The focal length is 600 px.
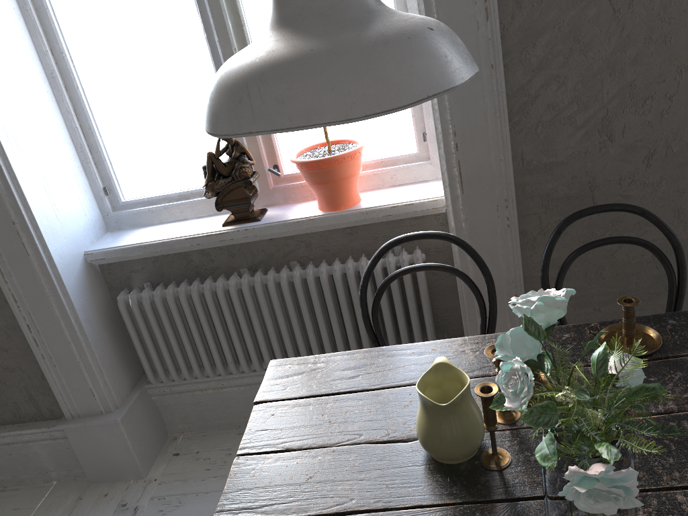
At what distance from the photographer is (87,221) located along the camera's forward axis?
2256mm

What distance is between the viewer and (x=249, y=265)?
2.24 m

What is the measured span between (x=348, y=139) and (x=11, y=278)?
4.14 ft

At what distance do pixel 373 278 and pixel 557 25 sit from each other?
1.06 m

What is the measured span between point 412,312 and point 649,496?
1.21 meters

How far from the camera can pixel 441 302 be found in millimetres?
2249

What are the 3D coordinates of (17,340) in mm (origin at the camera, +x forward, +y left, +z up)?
(2199, 1303, -307)

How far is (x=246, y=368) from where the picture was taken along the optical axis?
2.32 meters

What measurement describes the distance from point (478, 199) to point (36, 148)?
1.50 metres

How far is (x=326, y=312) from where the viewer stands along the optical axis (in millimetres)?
2268

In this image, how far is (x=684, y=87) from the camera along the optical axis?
166 cm

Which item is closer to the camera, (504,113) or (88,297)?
(504,113)

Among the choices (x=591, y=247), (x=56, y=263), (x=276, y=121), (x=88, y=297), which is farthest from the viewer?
(x=88, y=297)

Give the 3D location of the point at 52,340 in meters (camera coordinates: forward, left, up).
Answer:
(2.15, 1.15, -0.30)

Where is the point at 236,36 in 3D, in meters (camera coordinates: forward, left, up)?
(2.07, 0.46, 0.77)

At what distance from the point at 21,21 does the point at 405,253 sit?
5.08 ft

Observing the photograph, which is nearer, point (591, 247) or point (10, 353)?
point (591, 247)

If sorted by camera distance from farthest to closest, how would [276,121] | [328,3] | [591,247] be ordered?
[591,247] > [328,3] > [276,121]

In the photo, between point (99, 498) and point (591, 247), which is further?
point (99, 498)

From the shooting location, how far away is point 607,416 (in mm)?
851

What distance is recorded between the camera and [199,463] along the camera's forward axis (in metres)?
2.39

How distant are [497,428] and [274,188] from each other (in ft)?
4.72

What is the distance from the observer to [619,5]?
159 cm
